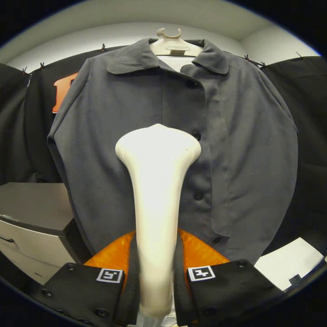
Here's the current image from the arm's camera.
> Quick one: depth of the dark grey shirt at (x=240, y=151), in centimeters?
22.0
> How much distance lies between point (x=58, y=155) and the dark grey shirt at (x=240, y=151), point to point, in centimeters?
28.5
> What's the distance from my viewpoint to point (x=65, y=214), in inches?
9.2
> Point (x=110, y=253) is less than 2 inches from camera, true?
nope
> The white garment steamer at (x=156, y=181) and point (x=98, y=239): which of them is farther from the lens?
point (x=98, y=239)
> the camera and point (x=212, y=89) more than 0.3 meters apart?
nope
